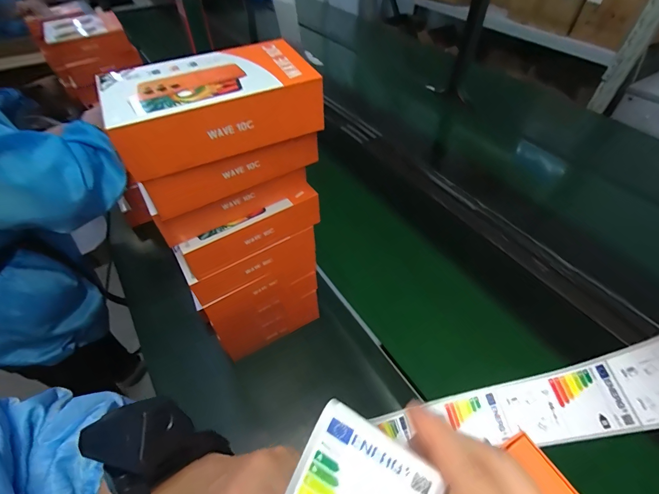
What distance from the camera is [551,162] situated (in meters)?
2.259

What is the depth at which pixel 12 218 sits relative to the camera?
50.5cm

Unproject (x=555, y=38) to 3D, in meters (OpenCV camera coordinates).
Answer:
(1.169, -1.078, 1.770)

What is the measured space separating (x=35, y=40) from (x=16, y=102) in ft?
0.937

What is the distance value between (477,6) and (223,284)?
1243mm

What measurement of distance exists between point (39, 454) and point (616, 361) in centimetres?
42.5

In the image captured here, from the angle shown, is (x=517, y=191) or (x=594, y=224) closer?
(x=594, y=224)

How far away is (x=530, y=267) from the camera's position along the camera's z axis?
84.0cm

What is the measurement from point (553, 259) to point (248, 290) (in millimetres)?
704

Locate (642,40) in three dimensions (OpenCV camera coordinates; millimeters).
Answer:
(1380, -911, 1513)

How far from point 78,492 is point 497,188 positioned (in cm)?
250.1

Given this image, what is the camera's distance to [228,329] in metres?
0.558

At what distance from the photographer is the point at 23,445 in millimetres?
245

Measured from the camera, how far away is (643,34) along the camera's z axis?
4.944ft

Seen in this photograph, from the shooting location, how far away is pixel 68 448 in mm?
229

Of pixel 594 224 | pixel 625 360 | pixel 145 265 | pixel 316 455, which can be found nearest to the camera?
pixel 316 455

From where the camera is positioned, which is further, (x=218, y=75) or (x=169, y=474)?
(x=218, y=75)

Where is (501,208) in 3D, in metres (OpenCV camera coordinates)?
(1.165, -0.263, 2.316)

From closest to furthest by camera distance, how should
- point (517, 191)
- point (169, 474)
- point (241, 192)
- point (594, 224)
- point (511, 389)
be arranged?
point (169, 474), point (511, 389), point (241, 192), point (594, 224), point (517, 191)

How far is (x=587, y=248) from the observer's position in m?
1.991

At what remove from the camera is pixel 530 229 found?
2228mm

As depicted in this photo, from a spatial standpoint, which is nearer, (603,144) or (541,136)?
(603,144)

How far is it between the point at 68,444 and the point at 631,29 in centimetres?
232.2
